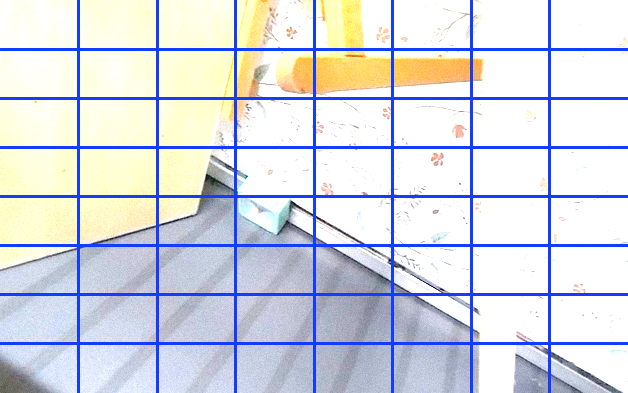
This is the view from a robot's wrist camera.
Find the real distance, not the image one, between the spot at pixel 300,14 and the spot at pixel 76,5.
~20.2 centimetres

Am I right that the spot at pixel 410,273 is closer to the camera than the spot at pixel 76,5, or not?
nope

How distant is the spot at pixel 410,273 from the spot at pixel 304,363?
roughly 16.4 centimetres

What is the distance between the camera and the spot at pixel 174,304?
It's about 45.9 centimetres away.

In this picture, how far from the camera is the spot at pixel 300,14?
I'd estimate 44.0 centimetres.

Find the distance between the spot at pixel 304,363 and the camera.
Close to 44.9 centimetres.

